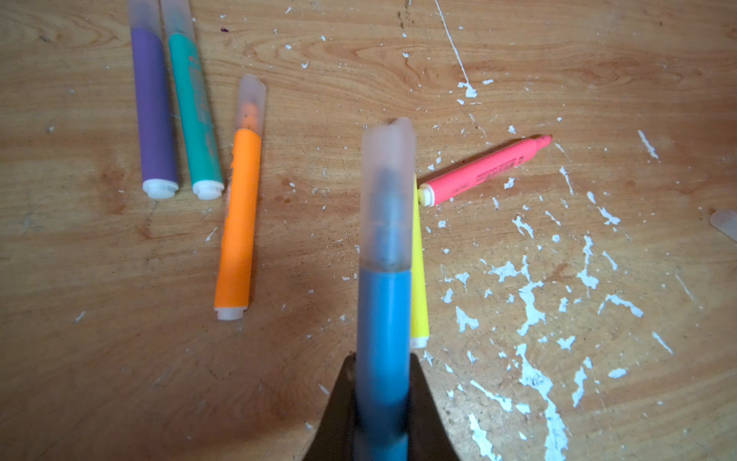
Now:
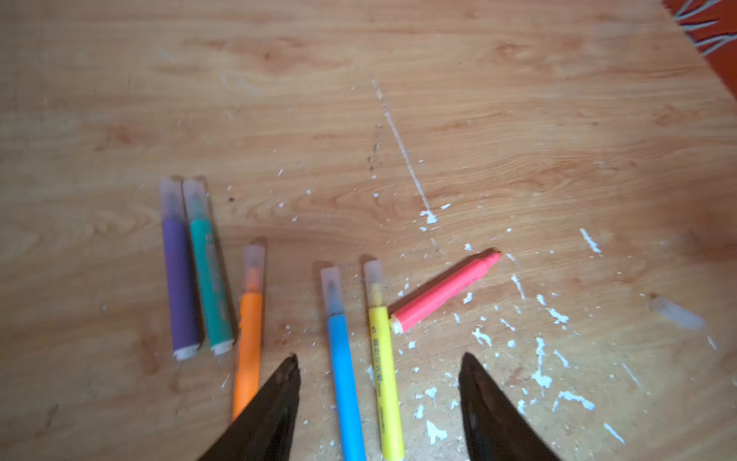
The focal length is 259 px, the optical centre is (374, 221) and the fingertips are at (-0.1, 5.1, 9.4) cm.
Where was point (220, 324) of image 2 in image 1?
[207, 161]
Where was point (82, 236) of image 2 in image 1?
[22, 40]
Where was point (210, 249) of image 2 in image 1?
[196, 74]
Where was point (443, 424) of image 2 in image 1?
[475, 312]
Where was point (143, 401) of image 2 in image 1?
[103, 243]
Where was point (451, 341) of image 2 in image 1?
[487, 226]
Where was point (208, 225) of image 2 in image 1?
[193, 48]
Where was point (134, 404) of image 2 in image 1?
[90, 245]
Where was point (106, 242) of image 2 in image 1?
[55, 53]
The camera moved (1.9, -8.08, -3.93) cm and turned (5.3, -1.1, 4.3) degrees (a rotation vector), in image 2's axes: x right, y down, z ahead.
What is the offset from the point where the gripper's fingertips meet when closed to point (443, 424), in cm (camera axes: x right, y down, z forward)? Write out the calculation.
Same point in image 1: (475, 312)
Lens distortion: small, but non-square pixels can throw off triangulation
Depth by eye ≈ 19.8 cm
Right of the camera ≈ 5.3 cm
Down from the camera ≈ 14.5 cm
Offset = (right, down, depth) − fingertips = (5.3, 14.5, 19.8) − (-0.1, 5.1, 9.4) = (5.4, 9.4, 10.4) cm
If I closed now, would that point be between the fingertips? no
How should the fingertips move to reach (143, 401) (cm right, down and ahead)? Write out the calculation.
Same point in image 1: (103, 243)
Lens distortion: small, but non-square pixels can throw off triangulation
Depth by eye ≈ 17.6 cm
Right of the camera ≈ -15.8 cm
Down from the camera ≈ 11.4 cm
Offset = (right, down, depth) − fingertips = (-15.8, 11.4, 17.6) − (-0.1, 5.1, 9.4) = (-15.7, 6.3, 8.2) cm
If I closed now, would that point be between the fingertips? no
